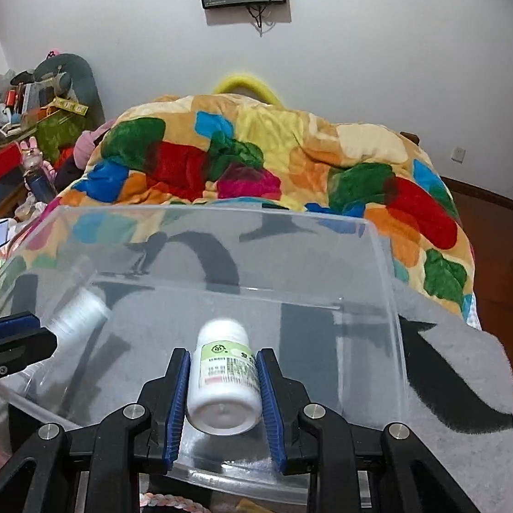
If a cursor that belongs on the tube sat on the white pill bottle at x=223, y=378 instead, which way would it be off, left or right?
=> right
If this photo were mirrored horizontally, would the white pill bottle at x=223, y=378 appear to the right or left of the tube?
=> left
